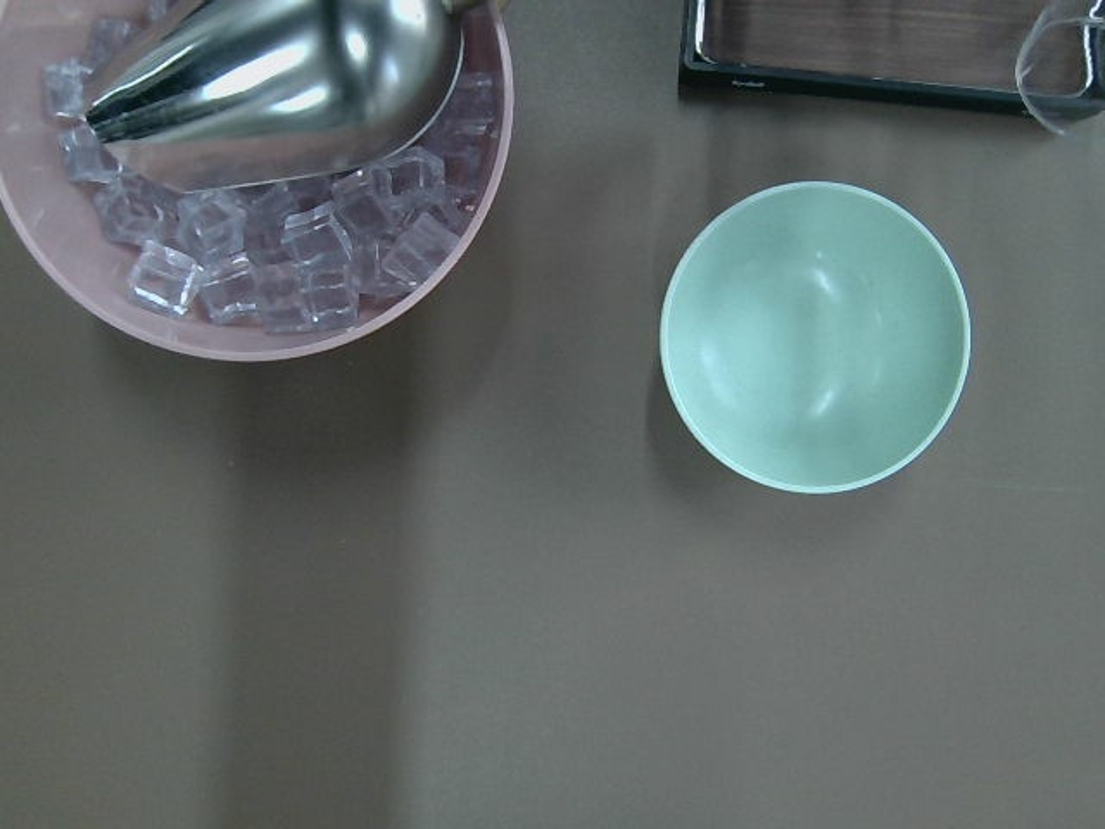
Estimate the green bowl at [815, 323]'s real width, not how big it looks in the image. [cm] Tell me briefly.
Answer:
The green bowl at [815, 323]: about 13.4 cm.
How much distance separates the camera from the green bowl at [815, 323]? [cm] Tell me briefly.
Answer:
Roughly 39.5 cm from the viewpoint.
